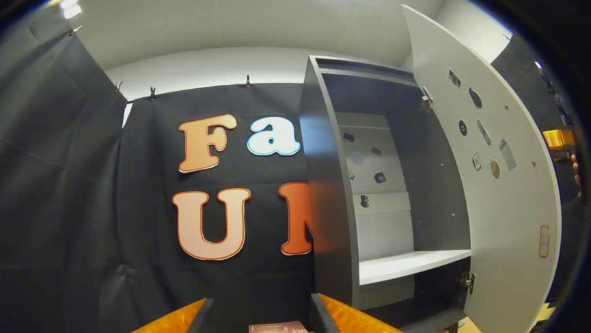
In this image, the depth of the spot at pixel column 213, row 271 is roughly 27.0 in.
From the viewpoint of this photo, the spot at pixel column 171, row 48 is 76.2 in away.
The spot at pixel column 420, row 100 has a depth from the camera of 24.8 in.
Measured from the camera, the spot at pixel column 112, row 136 is 30.0 in away.
The depth at the spot at pixel column 319, row 140 is 22.9 in.
In this image, the depth of the spot at pixel column 247, row 112 is roughly 40.8 in.
